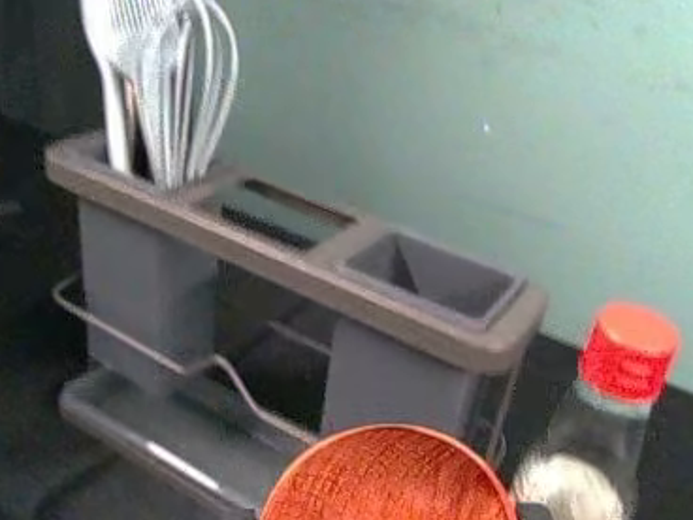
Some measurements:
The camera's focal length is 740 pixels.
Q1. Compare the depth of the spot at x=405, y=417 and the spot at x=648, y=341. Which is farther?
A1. Seen from the camera, of the spot at x=405, y=417 and the spot at x=648, y=341 the further one is the spot at x=405, y=417.

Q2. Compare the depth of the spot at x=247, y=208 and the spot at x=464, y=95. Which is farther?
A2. Seen from the camera, of the spot at x=247, y=208 and the spot at x=464, y=95 the further one is the spot at x=247, y=208.

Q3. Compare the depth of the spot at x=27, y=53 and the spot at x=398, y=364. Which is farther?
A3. Seen from the camera, of the spot at x=27, y=53 and the spot at x=398, y=364 the further one is the spot at x=27, y=53.

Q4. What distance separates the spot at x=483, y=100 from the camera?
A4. The spot at x=483, y=100 has a depth from the camera of 830 mm.

